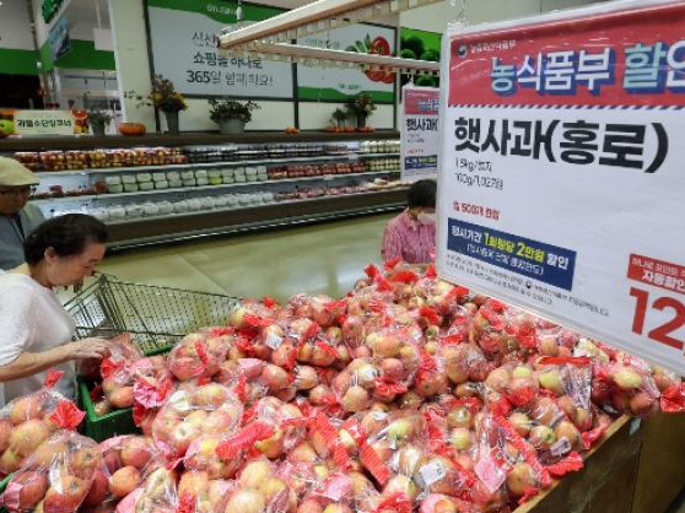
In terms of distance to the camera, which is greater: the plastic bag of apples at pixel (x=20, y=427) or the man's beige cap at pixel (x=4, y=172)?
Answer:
man's beige cap
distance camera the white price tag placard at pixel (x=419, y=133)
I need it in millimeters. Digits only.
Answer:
3374
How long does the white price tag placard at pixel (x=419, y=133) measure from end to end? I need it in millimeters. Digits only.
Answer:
516
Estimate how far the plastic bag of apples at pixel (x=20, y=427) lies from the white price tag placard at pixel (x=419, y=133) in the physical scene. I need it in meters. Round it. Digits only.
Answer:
2.52
